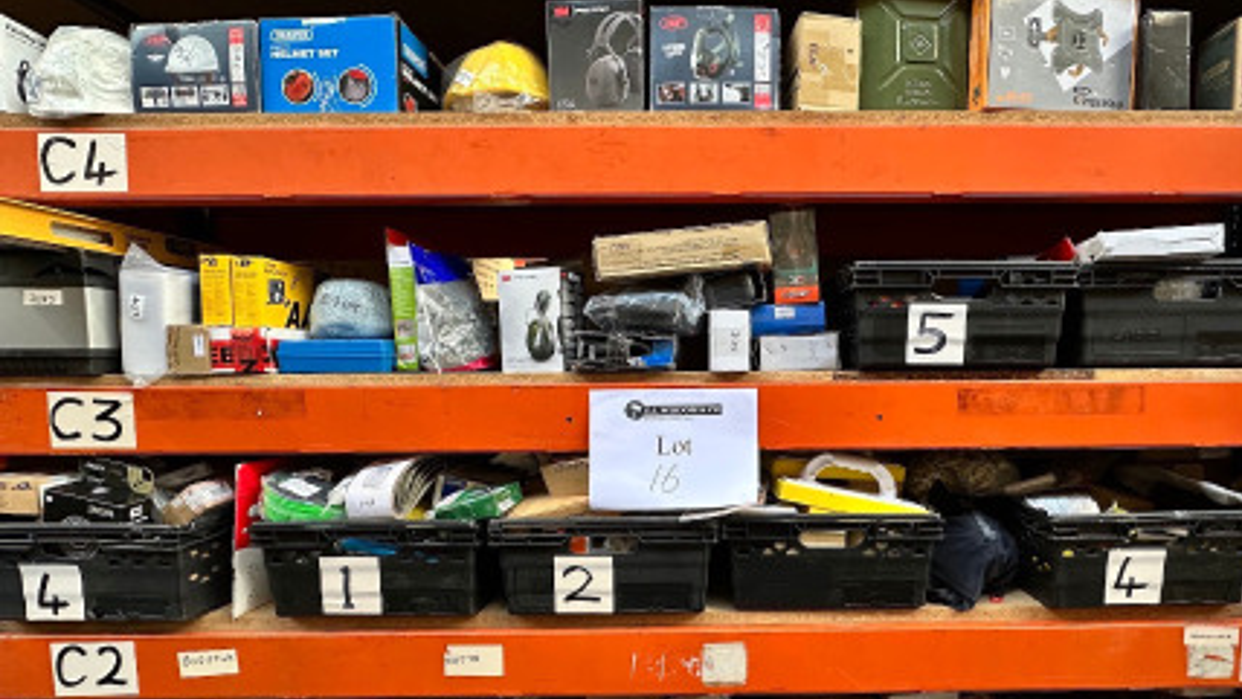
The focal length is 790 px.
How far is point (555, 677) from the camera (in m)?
1.446
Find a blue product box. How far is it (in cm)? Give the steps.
Pixel: (346, 65)
Edges: (262, 59), (442, 73)
Apparent size = sqrt((442 - 262)^2 + (73 - 59)^2) = 181 px
Actual size: about 33.0 cm
Depth = focal length * actual size / apparent size = 790 * 33.0 / 181 = 144.0 cm
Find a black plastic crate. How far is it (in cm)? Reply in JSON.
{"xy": [1136, 555], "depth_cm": 143.3}
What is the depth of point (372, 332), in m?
1.491
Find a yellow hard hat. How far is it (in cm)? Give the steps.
Pixel: (497, 79)
Edges: (448, 88), (544, 73)
Apparent size = sqrt((544 - 448)^2 + (88 - 73)^2) = 97 px
Actual size: about 18.0 cm
Depth = focal length * actual size / apparent size = 790 * 18.0 / 97 = 146.6 cm
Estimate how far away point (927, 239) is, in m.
1.917
